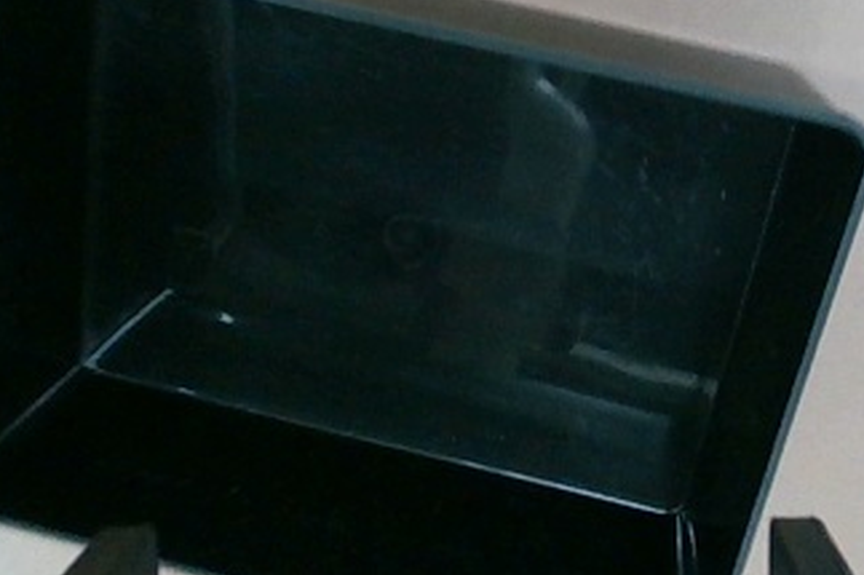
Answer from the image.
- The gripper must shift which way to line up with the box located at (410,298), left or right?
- Left
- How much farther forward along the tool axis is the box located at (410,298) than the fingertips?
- About 30.7 centimetres
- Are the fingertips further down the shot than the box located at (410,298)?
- Yes
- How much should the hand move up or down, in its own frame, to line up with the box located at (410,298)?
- 3.8 centimetres down
